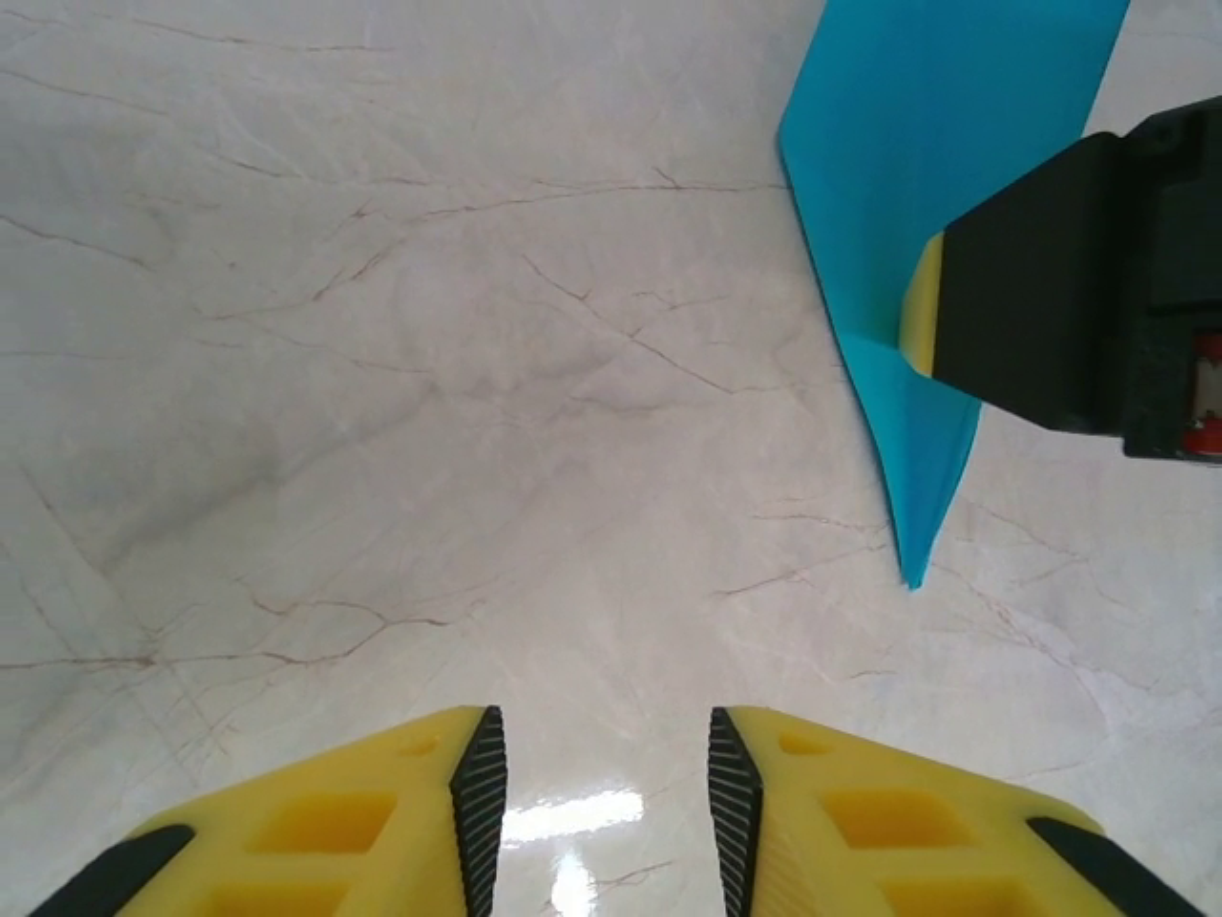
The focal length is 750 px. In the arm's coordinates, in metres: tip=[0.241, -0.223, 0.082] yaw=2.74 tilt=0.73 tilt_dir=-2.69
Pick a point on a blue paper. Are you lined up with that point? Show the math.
Blue paper: at (927, 104)
Spot straight below the gripper: (437, 657)
Gap right in the image ≈ 0.132 m
Gap up in the image ≈ 0.142 m
Image right, in the arm's axes = (cos(yaw), sin(yaw)) = (cos(2.74), sin(2.74)) = (-0.920, 0.391)
Image up, in the arm's axes = (-sin(yaw), cos(yaw)) = (-0.391, -0.920)
Move = gap right × image right + gap up × image up = 0.132 × (-0.920, 0.391) + 0.142 × (-0.391, -0.920) = (-0.177, -0.079) m
New position = tip + move = (0.241, -0.223) + (-0.177, -0.079) = (0.064, -0.302) m
Length of the move = √((-0.177)² + (-0.079)²) = 0.194 m
Lined up (within 0.02 m)? 0.194 ≥ 0.02, so no
